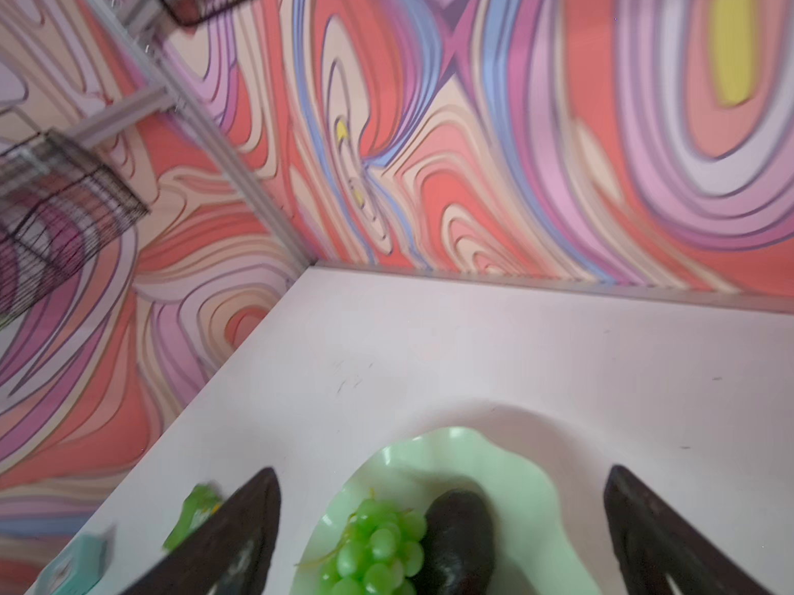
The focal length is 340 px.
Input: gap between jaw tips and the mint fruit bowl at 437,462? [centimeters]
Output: I estimate 23.4 cm.
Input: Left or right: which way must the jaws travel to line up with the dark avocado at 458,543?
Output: Should be right.
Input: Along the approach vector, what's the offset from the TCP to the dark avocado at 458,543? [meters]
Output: 0.084 m.
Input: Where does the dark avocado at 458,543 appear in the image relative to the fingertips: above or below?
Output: In the image, the dark avocado at 458,543 is below the fingertips.
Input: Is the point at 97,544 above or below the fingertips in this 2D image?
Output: In the 2D image, the point at 97,544 is below the fingertips.
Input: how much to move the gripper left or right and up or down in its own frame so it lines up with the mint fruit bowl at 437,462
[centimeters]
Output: It's 0.2 cm to the right and 18.1 cm down.
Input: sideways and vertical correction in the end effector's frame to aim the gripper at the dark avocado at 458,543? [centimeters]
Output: In the gripper's own frame, pointing the fingers straight at the dark avocado at 458,543 calls for a shift of 1.6 cm to the right and 18.1 cm down.
